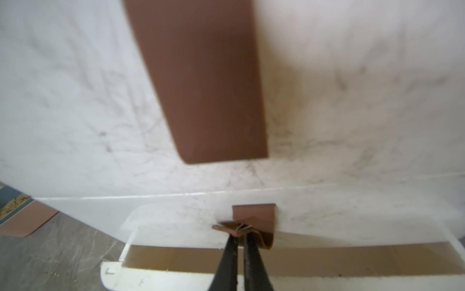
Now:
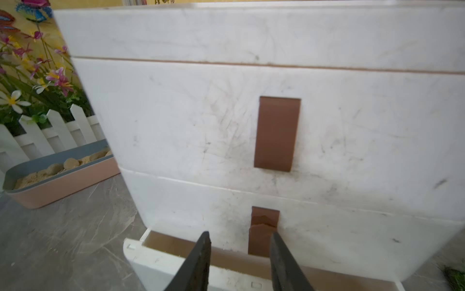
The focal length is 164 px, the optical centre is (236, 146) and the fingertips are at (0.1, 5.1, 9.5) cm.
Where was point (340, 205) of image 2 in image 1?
[378, 179]
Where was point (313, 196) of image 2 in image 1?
[327, 176]
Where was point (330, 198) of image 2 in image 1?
[360, 173]
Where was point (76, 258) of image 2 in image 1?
[79, 278]
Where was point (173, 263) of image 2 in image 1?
[161, 282]
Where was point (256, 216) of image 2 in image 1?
[239, 218]
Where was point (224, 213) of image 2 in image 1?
[199, 218]
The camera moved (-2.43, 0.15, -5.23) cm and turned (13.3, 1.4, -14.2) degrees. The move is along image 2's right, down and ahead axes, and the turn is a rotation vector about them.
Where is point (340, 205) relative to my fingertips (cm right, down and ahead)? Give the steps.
Same point in image 1: (378, 179)
Lens distortion: small
Corrected for the turn = (378, 179) rotated by (-13.3, -1.4, 14.2) degrees = (367, 257)
Parallax in y = 257 - 205 = 52 px
Pixels from centre = 257 - 146 = 111 px
Depth = (focal length * move down - pixels from centre * move ahead) / parallax = (164 * 0.15 - 111 * (-5.23)) / 52 = (24.6 - (-580.53)) / 52 = 605.13 / 52 = 11.6 cm
Right of the camera ~ 7.3 cm
Down from the camera ~ 4.0 cm
From the fingertips = (right, down, depth) - fingertips = (7.3, 4.0, 11.6) - (0.1, 5.1, 9.5) = (7.2, -1.1, 2.1) cm
Between the fingers? no
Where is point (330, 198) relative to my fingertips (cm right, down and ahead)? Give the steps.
Same point in image 1: (360, 173)
Lens distortion: small
Corrected for the turn = (360, 173) rotated by (-13.3, -1.4, 14.2) degrees = (349, 246)
Parallax in y = 246 - 198 = 48 px
Pixels from centre = 246 - 146 = 100 px
Depth = (focal length * move down - pixels from centre * move ahead) / parallax = (164 * 0.15 - 100 * (-5.23)) / 48 = (24.6 - (-523)) / 48 = 547.6 / 48 = 11.4 cm
Right of the camera ~ 6.5 cm
Down from the camera ~ 3.4 cm
From the fingertips = (right, down, depth) - fingertips = (6.5, 3.4, 11.4) - (0.1, 5.1, 9.5) = (6.4, -1.7, 1.9) cm
Between the fingers? no
